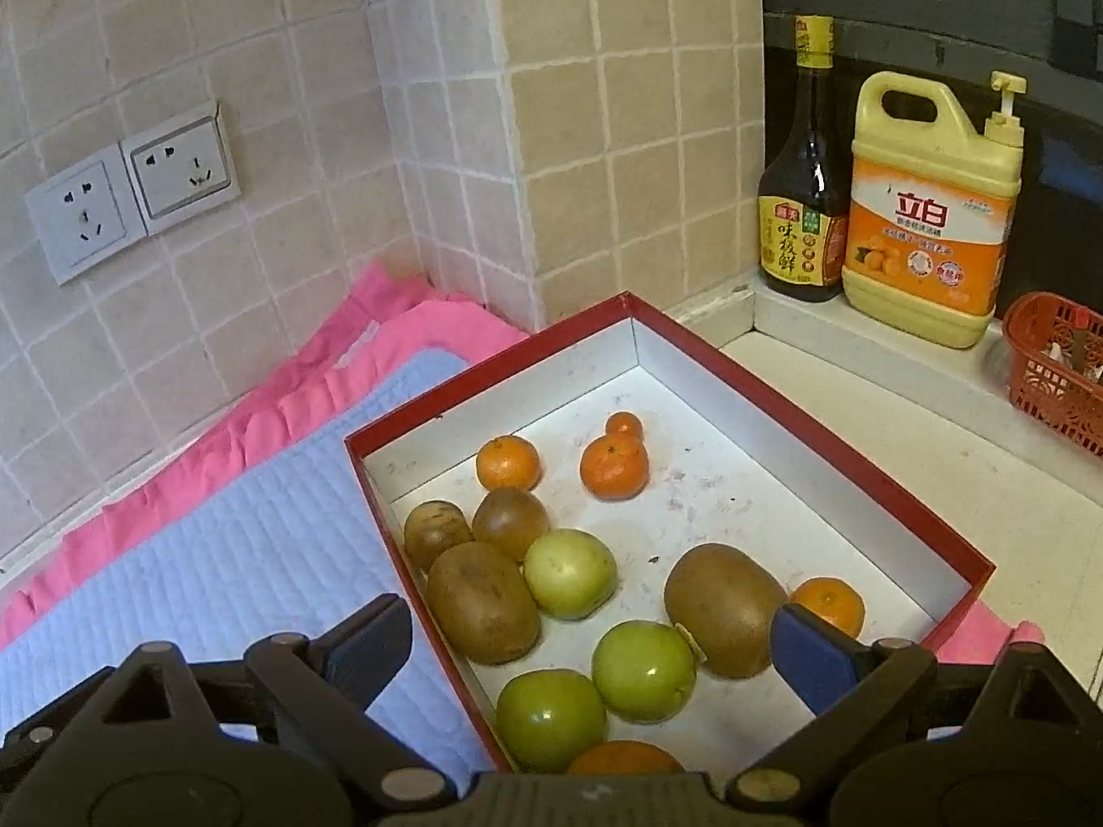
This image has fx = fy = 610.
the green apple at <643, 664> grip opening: 0.047 meters
